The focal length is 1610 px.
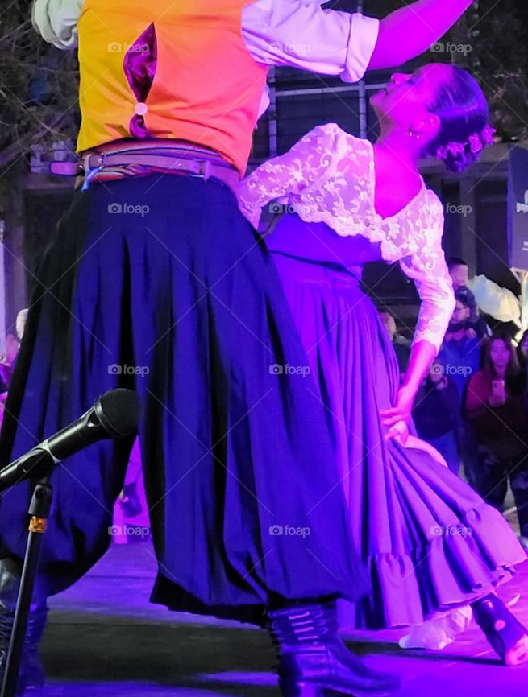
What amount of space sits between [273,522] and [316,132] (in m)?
1.03

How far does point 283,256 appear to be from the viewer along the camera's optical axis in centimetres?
396

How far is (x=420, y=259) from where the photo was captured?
4057 millimetres

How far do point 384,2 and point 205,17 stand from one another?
8.84 m

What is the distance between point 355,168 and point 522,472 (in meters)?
4.06

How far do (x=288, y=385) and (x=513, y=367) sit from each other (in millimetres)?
4467

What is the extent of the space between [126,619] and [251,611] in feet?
4.50

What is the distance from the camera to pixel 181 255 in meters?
3.50

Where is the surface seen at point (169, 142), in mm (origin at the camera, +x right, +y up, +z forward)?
(-206, 452, 3519)

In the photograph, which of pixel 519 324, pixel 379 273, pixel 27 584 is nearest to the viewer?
pixel 27 584

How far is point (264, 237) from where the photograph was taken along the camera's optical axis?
3.86 m

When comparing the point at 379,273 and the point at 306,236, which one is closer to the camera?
the point at 306,236

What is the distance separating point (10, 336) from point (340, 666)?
20.8 feet

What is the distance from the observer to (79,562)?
3.65 metres

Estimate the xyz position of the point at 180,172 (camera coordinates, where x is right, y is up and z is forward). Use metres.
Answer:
(-0.18, 0.39, 3.52)

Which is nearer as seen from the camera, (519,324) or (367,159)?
(367,159)

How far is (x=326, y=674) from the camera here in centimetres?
352

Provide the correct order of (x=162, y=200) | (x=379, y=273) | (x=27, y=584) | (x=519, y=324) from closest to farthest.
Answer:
1. (x=27, y=584)
2. (x=162, y=200)
3. (x=519, y=324)
4. (x=379, y=273)

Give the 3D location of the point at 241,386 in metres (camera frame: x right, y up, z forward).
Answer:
(-0.05, -0.08, 3.52)

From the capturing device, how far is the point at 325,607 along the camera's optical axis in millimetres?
3593

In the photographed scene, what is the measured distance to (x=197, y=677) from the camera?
12.8ft

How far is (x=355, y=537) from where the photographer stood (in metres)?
3.92

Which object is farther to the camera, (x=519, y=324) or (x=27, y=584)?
(x=519, y=324)
